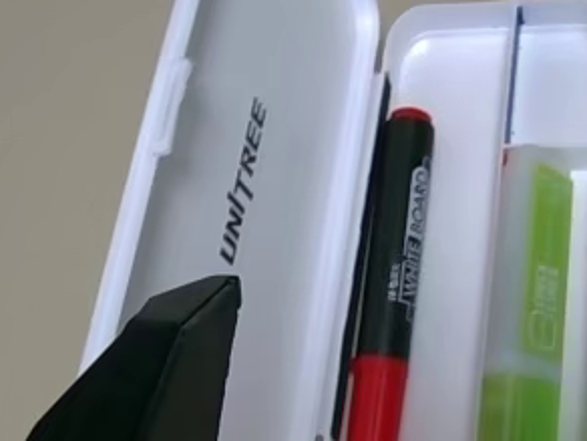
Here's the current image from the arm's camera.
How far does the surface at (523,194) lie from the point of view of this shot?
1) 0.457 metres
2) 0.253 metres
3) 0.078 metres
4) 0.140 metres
2)
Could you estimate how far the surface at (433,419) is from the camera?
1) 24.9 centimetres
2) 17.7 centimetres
1)
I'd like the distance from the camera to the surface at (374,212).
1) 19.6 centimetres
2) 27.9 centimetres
2)
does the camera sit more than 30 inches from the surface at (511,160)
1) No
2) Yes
1)
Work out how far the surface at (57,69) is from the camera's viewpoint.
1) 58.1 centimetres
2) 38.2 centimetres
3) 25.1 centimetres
2)
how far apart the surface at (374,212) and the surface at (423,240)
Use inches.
0.8 inches
